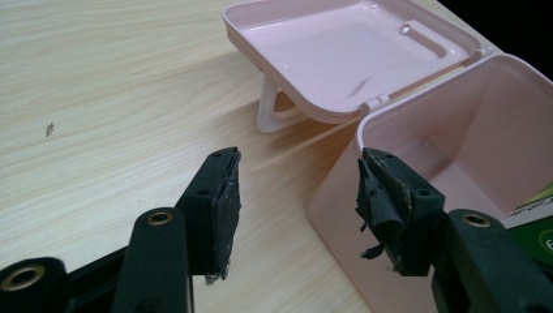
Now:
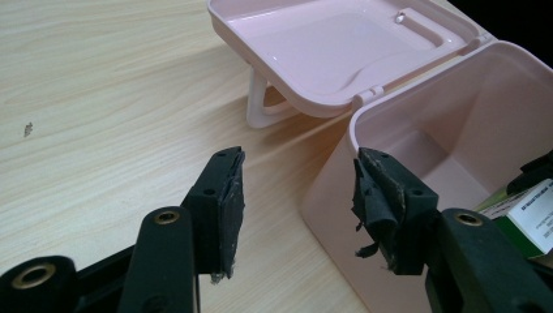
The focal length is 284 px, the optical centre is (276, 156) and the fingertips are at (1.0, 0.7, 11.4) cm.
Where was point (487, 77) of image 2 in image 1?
[488, 87]
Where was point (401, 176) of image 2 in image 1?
[406, 177]
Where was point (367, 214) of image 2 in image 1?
[372, 215]
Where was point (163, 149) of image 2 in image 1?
[176, 151]
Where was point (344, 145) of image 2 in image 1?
[352, 148]
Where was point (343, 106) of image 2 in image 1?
[351, 113]
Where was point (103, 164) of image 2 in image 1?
[120, 164]
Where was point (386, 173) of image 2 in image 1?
[391, 173]
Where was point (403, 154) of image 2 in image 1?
[408, 158]
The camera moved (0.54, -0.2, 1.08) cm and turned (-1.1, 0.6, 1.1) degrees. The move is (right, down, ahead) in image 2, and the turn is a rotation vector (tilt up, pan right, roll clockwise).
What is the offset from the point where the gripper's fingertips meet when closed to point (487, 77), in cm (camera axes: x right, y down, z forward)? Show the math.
In image 1: (488, 87)
Lens distortion: small
With the camera's turn undone = (488, 87) rotated by (1.1, -0.6, -1.1) degrees = (483, 78)
Shift in x = 483 - 487 = -4 px, too small to triangulate
Depth: about 26.6 cm
Right of the camera: about 20.0 cm
Down from the camera: about -7.5 cm
Offset = (right, down, depth) - fingertips = (20.0, -7.5, 26.6) - (1.0, 0.7, 11.4) = (19.0, -8.2, 15.2) cm
Would the fingertips close on that exact spot? no
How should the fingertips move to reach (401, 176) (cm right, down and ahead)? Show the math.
In image 1: (406, 177)
Lens distortion: small
With the camera's turn undone = (406, 177) rotated by (1.1, -0.6, -1.1) degrees = (403, 169)
Shift in y = 169 - 176 = -7 px, too small to triangulate
Depth: about 8.6 cm
Right of the camera = (x - centre x) * depth / focal length = (401 - 276) * 8.6 / 284 = 3.8 cm
Down from the camera = (y - centre y) * depth / focal length = (176 - 156) * 8.6 / 284 = 0.6 cm
Offset = (right, down, depth) - fingertips = (3.8, 0.6, 8.6) - (1.0, 0.7, 11.4) = (2.8, -0.1, -2.8) cm
Would the fingertips close on that exact spot? maybe
